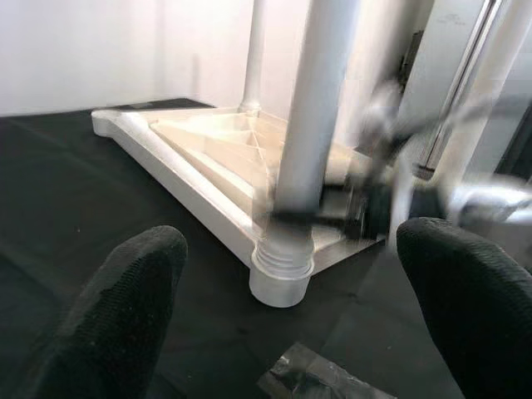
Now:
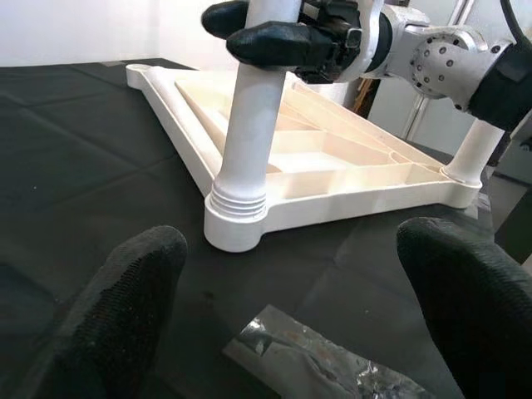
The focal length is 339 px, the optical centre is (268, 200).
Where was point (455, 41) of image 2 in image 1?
moved
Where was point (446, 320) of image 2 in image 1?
on the gripper
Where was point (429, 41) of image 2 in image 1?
moved
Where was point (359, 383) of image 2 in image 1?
out of view
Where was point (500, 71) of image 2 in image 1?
moved
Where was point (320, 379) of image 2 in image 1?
out of view
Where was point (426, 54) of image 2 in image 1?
moved
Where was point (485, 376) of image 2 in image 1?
on the gripper
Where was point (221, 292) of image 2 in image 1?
[253, 328]
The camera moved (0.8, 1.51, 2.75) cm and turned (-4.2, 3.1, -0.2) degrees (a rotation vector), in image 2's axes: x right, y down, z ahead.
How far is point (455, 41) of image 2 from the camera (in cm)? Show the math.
In image 1: it moved, so can't triangulate
Depth ≈ 26.4 cm
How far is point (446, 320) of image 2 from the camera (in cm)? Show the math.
In image 1: it moves with the camera, so can't triangulate
Depth ≈ 7.9 cm
